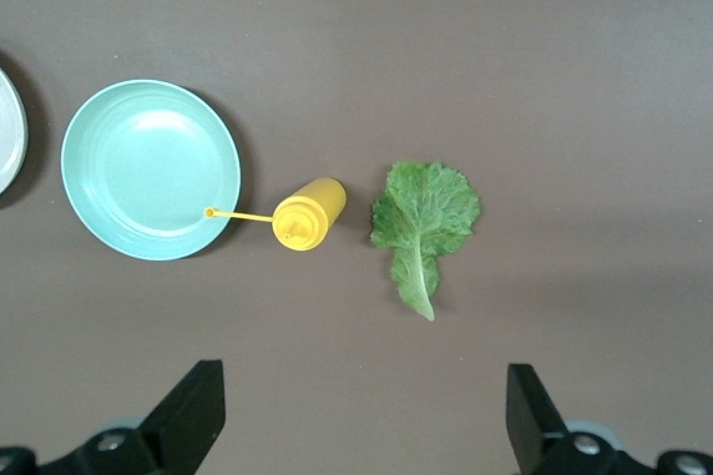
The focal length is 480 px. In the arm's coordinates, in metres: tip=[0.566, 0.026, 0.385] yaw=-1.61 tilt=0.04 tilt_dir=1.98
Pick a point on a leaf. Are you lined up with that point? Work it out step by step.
Leaf: at (425, 212)
Where the gripper would land: (401, 208)
Error right in the picture ≈ 0.027 m
Error up in the picture ≈ -0.004 m
Picture right, in the arm's axes = (cos(yaw), sin(yaw)) = (cos(-1.61), sin(-1.61)) = (-0.039, -0.999)
Picture up, in the arm's axes = (-sin(yaw), cos(yaw)) = (0.999, -0.039)
Move = error right · picture right + error up · picture up = 0.027 · (-0.039, -0.999) + (-0.004) · (0.999, -0.039) = (-0.005, -0.027) m
Goal = tip + move = (0.566, 0.026) + (-0.005, -0.027) = (0.561, -0.001) m
Distance to move = √((-0.005)² + (-0.027)²) = 0.027 m
Lined up (within 0.02 m)? 0.027 ≥ 0.02, so no
